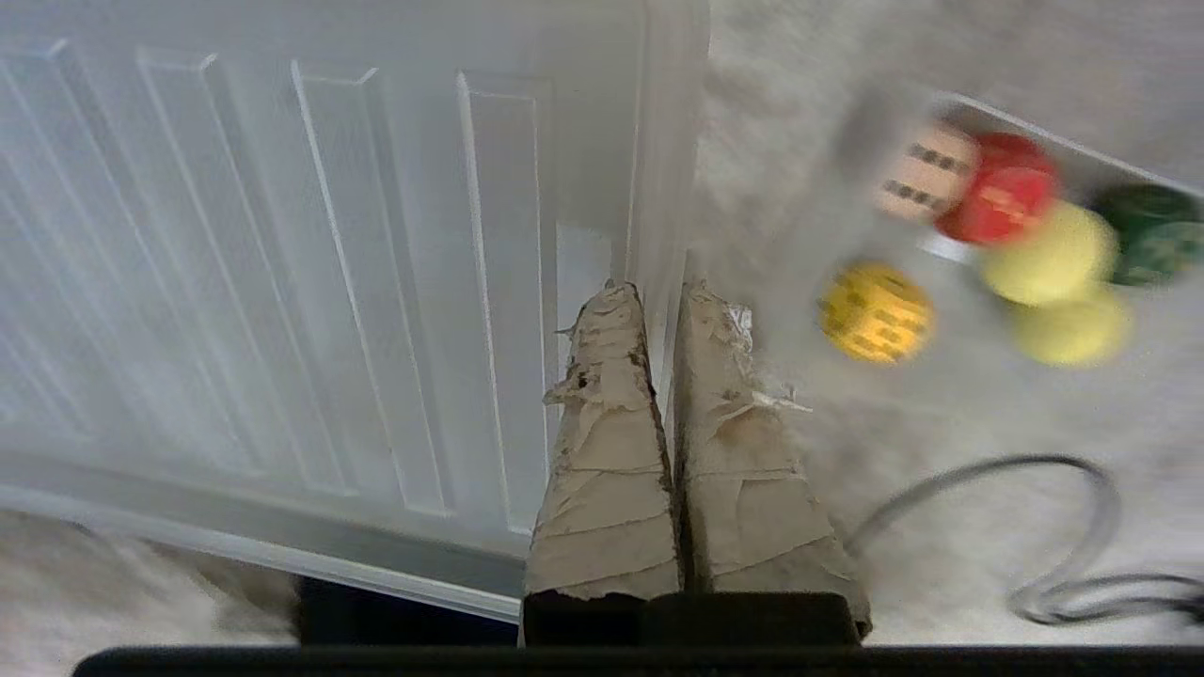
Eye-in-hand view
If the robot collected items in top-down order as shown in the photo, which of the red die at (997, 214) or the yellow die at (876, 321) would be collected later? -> The yellow die
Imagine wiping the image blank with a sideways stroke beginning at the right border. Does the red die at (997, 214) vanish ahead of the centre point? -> Yes
